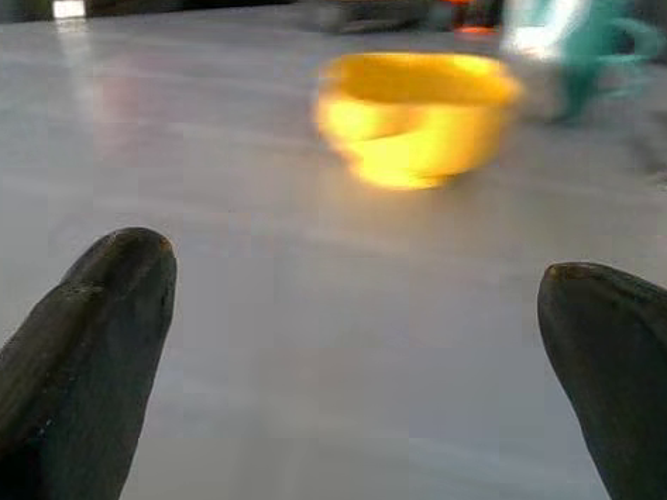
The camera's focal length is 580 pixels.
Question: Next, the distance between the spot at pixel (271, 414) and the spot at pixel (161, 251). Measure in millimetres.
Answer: about 100mm

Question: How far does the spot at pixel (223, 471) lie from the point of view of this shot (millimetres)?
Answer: about 161mm

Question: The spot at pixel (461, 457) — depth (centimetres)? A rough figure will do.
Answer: about 17cm

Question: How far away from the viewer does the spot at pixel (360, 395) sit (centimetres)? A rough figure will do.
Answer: about 19cm

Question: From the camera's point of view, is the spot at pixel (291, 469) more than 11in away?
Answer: no

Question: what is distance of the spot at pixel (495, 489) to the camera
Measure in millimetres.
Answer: about 163mm

